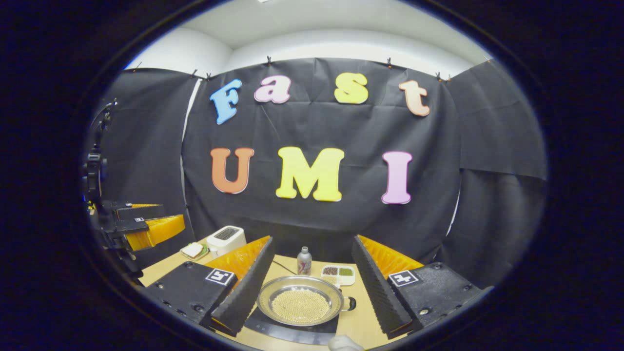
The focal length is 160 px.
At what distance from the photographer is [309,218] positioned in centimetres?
81.8

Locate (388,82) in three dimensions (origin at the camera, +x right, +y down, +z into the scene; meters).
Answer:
(0.469, -0.687, 0.712)

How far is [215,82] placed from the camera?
0.89m

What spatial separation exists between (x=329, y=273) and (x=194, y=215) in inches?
42.05

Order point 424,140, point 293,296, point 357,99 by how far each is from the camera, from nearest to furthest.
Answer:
point 293,296 → point 424,140 → point 357,99

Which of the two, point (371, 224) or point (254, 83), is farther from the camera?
point (254, 83)

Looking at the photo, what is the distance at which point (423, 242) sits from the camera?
2.274 ft

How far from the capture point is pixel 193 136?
0.91 metres

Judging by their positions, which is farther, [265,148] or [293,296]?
[265,148]

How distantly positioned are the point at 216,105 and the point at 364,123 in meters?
1.05

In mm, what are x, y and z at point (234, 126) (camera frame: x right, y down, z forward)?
(-506, -389, 866)

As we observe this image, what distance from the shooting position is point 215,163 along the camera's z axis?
0.88m

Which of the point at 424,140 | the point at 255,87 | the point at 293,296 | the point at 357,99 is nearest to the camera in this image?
the point at 293,296

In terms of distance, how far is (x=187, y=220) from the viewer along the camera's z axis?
2.889 feet

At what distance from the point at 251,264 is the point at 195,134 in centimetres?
127.1

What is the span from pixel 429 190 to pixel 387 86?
29.00 inches

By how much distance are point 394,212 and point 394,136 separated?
0.46m

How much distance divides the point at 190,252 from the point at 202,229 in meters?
0.42

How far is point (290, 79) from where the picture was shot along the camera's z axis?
2.696 feet

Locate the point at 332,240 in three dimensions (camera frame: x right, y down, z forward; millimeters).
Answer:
(108, 377, 800)

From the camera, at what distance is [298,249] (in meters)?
0.84

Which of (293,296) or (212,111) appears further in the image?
(212,111)

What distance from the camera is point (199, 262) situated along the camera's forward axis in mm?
535
